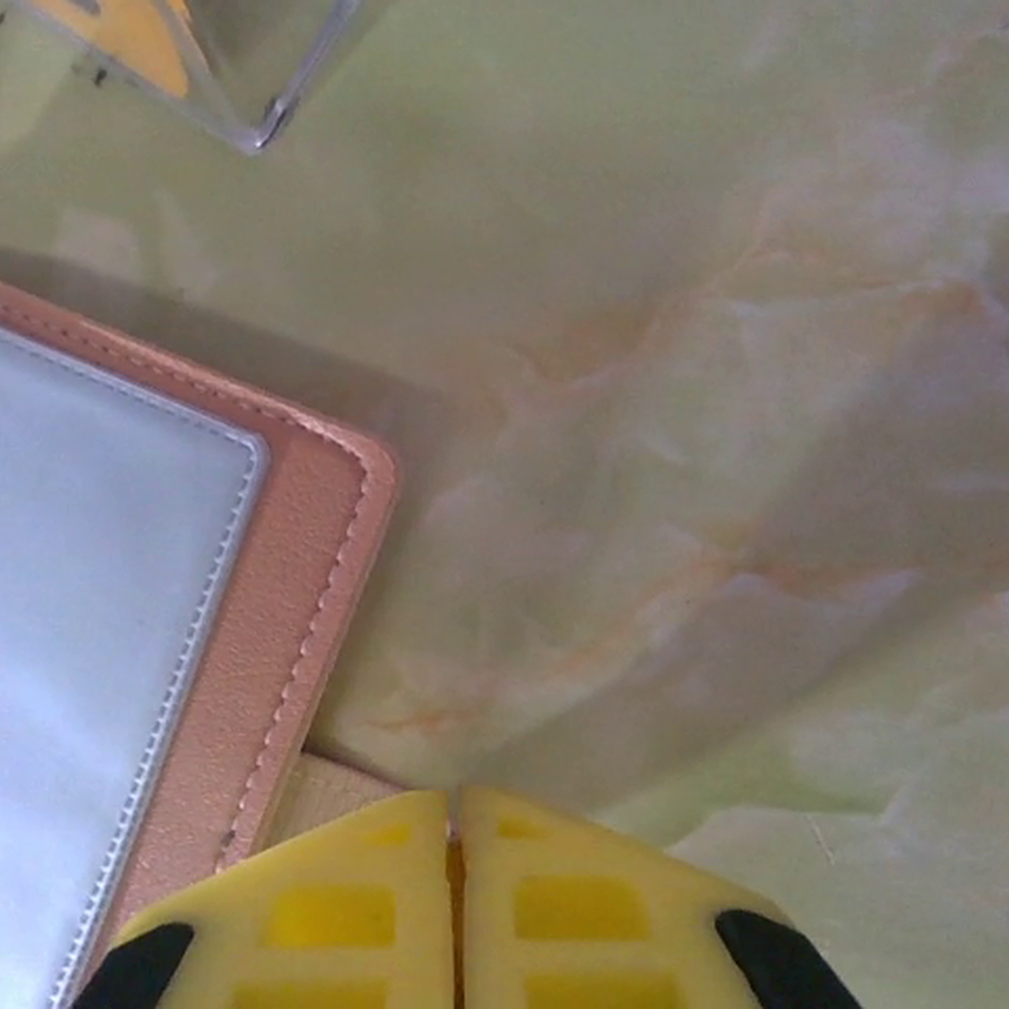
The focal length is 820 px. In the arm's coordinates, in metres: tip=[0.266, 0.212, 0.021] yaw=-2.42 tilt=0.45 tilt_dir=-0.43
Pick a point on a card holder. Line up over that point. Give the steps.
Card holder: at (64, 558)
Spot straight below the gripper: (468, 789)
Offset right in the picture ≈ -0.049 m
Offset up in the picture ≈ 0.032 m
Picture right, in the arm's axes = (cos(yaw), sin(yaw)) = (cos(-2.42), sin(-2.42)) = (-0.751, -0.661)
Picture up, in the arm's axes = (-sin(yaw), cos(yaw)) = (0.661, -0.751)
Move = offset right × picture right + offset up × picture up = -0.049 × (-0.751, -0.661) + 0.032 × (0.661, -0.751) = (0.058, 0.008) m
Goal = tip + move = (0.266, 0.212) + (0.058, 0.008) = (0.324, 0.220) m
Distance to move = √(0.058² + 0.008²) = 0.059 m
Lined up before moving (within 0.02 m)? 0.059 ≥ 0.02, so no
